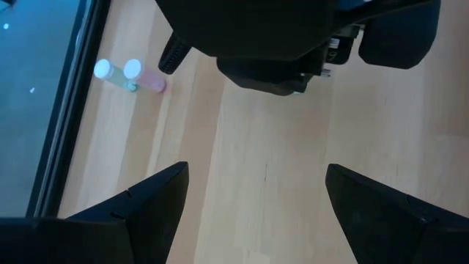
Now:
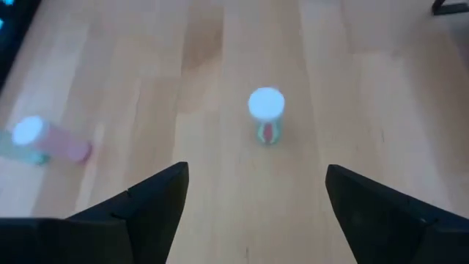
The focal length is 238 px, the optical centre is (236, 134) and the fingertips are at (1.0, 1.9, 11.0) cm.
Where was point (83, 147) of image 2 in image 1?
[161, 82]
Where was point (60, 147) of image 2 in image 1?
[146, 80]
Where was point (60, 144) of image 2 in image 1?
[147, 79]
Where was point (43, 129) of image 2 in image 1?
[141, 71]
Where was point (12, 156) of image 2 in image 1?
[115, 82]
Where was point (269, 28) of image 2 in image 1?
out of view
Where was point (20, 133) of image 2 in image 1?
[128, 71]
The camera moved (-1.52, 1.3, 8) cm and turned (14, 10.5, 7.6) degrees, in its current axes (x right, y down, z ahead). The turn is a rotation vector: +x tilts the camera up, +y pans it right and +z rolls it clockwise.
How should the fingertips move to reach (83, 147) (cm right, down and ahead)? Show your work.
Match in image 1: (161, 82)
Lens distortion: small
Without the rotation = (161, 82) rotated by (-14, -10.5, -7.6) degrees = (109, 153)
Disparity in x = 109 − 83 = 26 px
Pixels from centre = 109 − 236 = -127 px
Depth = (focal length × move right − pixels from centre × move ahead) / disparity = (238 × (-1.52) − (-127) × 8) / 26 = (-361.76 − (-1016)) / 26 = 654.24 / 26 = 25.2 cm
Right of the camera ≈ -16.4 cm
Down from the camera ≈ 1.4 cm
Offset = (right, down, depth) − fingertips = (-16.4, 1.4, 25.2) − (1.0, 1.9, 11.0) = (-17.4, -0.5, 14.2) cm
Between the fingers? no
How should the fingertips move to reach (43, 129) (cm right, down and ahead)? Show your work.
Match in image 1: (141, 71)
Lens distortion: small
Without the rotation = (141, 71) rotated by (-14, -10.5, -7.6) degrees = (85, 144)
Disparity in x = 85 − 43 = 42 px
Pixels from centre = 85 − 236 = -151 px
Depth = (focal length × move right − pixels from centre × move ahead) / disparity = (238 × (-1.52) − (-151) × 8) / 42 = (-361.76 − (-1208)) / 42 = 846.24 / 42 = 20.1 cm
Right of the camera ≈ -16.5 cm
Down from the camera ≈ -0.4 cm
Offset = (right, down, depth) − fingertips = (-16.5, -0.4, 20.1) − (1.0, 1.9, 11.0) = (-17.5, -2.3, 9.1) cm
Between the fingers? no
